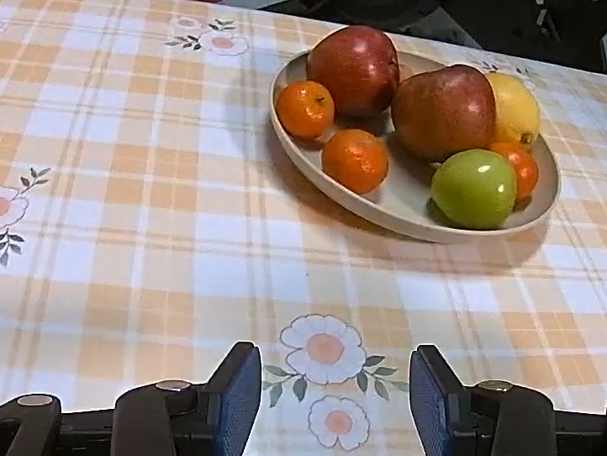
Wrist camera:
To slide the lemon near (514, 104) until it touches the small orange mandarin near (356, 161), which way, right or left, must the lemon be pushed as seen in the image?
left
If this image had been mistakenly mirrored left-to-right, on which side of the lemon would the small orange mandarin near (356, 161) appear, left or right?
right
